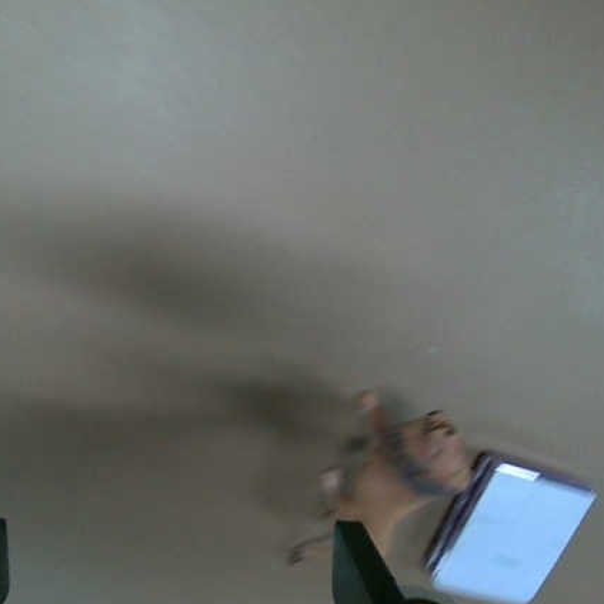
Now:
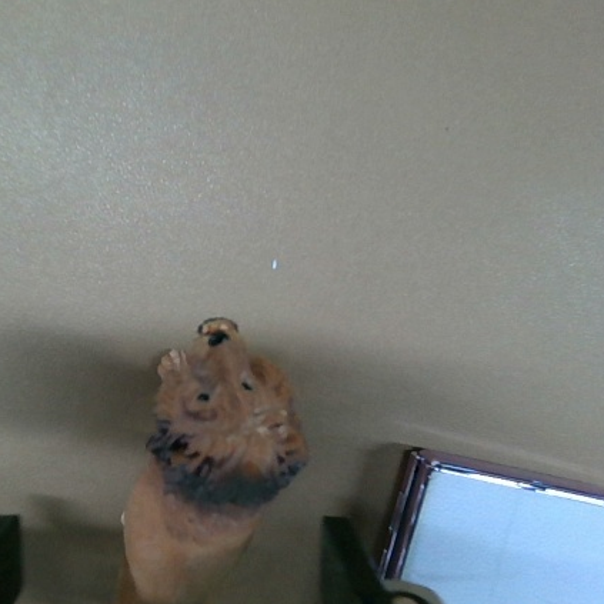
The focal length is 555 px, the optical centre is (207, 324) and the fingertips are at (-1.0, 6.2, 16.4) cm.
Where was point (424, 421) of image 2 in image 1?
[494, 436]
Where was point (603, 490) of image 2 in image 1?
[579, 480]
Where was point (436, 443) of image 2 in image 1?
[495, 449]
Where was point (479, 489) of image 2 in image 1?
[514, 481]
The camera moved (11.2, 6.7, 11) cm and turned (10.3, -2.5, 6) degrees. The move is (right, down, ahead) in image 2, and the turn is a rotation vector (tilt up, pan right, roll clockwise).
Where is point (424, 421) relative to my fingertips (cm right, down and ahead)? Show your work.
Match in image 1: (494, 436)
Lens distortion: small
With the camera's turn undone = (494, 436) rotated by (-10.3, 2.5, -6) degrees = (558, 514)
Shift in x = 558 - 424 = 134 px
Pixels from centre = 558 - 207 = 351 px
Depth = (focal length * move right - pixels from centre * move ahead) / shift = (555 * 11.2 - 351 * 11) / 134 = (6216 - 3861) / 134 = 2355 / 134 = 17.6 cm
Right of the camera = (x - centre x) * depth / focal length = (424 - 207) * 17.6 / 555 = 6.9 cm
Down from the camera = (y - centre y) * depth / focal length = (421 - 324) * 17.6 / 555 = 3.1 cm
From the fingertips = (right, down, depth) - fingertips = (6.9, 3.1, 17.6) - (-1.0, 6.2, 16.4) = (7.9, -3.1, 1.2) cm
Is that point where the fingertips would close? no
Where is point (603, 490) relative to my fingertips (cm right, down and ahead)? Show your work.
Match in image 1: (579, 480)
Lens distortion: small
With the camera's turn undone = (579, 480) rotated by (-10.3, 2.5, -6) degrees = (663, 555)
Shift in y = 555 - 490 = 65 px
Pixels from centre = 555 - 324 = 231 px
Depth = (focal length * move down - pixels from centre * move ahead) / shift = (555 * 6.7 - 231 * 11) / 65 = (3718.5 - 2541) / 65 = 1177.5 / 65 = 18.1 cm
Right of the camera = (x - centre x) * depth / focal length = (603 - 207) * 18.1 / 555 = 12.9 cm
Down from the camera = (y - centre y) * depth / focal length = (490 - 324) * 18.1 / 555 = 5.4 cm
From the fingertips = (right, down, depth) - fingertips = (12.9, 5.4, 18.1) - (-1.0, 6.2, 16.4) = (13.9, -0.8, 1.7) cm
Is that point where the fingertips would close? no
